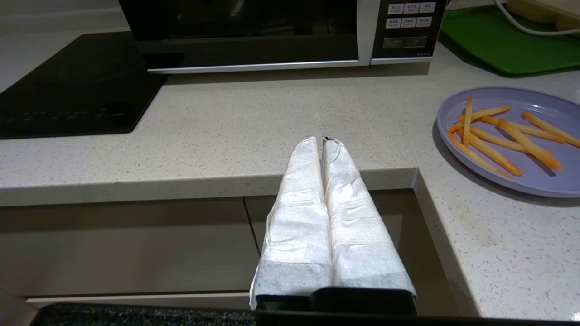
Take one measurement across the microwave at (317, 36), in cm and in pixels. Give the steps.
True span ~ 48.2 cm
Edge pixels: (134, 36), (437, 36)
Span in pixels = 437 - 134 = 303 px
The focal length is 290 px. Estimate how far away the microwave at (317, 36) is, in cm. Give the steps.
Distance from the camera = focal length * true span / span in pixels = 290 * 48.2 / 303 = 46.1 cm
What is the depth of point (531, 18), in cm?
61.6
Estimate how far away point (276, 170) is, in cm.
34.9
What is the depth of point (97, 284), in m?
0.585
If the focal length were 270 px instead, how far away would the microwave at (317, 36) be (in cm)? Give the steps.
Distance from the camera = focal length * true span / span in pixels = 270 * 48.2 / 303 = 43.0 cm
